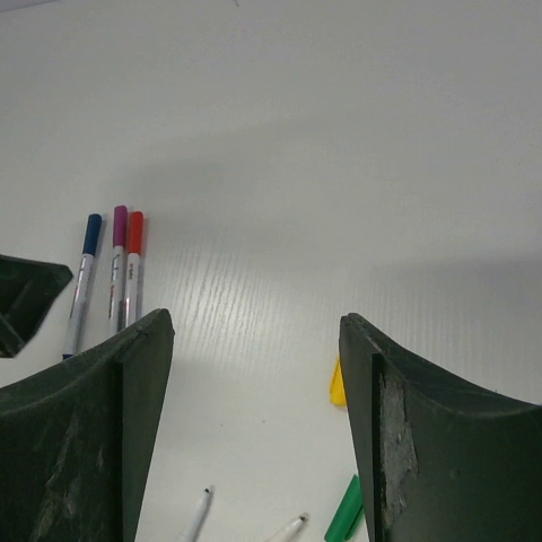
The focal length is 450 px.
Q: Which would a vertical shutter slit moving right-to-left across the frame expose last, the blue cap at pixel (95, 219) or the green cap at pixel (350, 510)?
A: The blue cap.
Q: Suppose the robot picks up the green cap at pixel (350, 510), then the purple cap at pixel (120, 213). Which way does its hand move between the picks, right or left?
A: Left.
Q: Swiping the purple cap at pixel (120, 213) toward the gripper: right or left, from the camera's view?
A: Right.
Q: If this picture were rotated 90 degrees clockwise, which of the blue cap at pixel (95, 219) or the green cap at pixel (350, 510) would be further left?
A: The green cap.
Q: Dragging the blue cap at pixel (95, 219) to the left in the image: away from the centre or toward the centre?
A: Away from the centre.
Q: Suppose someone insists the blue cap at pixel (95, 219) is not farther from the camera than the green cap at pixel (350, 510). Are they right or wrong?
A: Wrong.
